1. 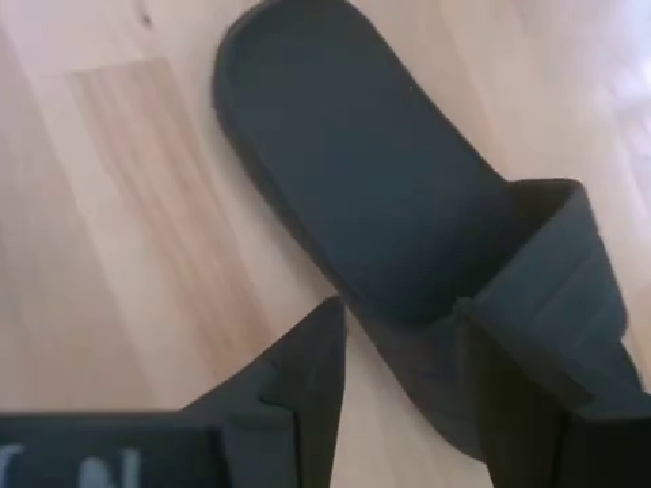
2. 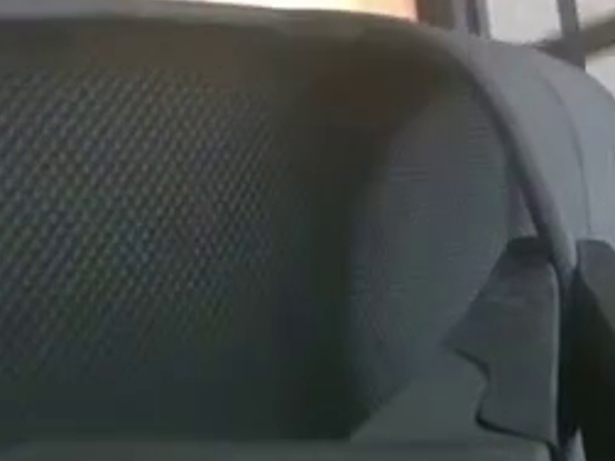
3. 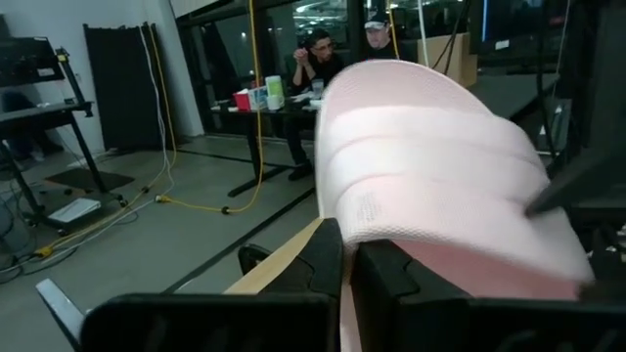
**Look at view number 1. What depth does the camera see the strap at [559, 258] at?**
Approximately 15.0 cm.

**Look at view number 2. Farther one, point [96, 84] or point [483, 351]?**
Point [96, 84].

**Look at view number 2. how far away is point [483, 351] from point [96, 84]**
Approximately 6.8 cm.

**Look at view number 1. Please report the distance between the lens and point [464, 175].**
Approximately 17.8 cm.

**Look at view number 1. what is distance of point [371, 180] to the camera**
Approximately 16.7 cm.

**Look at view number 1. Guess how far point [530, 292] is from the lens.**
Approximately 14.6 cm.

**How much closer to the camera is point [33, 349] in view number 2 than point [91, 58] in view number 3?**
417.1 cm.

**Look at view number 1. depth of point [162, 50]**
Approximately 17.8 cm.

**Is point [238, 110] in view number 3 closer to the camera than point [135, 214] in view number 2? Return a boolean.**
False

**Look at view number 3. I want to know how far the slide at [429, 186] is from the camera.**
Approximately 9.7 cm.

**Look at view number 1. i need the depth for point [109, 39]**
Approximately 17.3 cm.

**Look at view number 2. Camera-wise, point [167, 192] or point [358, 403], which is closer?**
Point [167, 192].

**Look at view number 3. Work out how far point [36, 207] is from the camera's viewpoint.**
Approximately 271.0 cm.

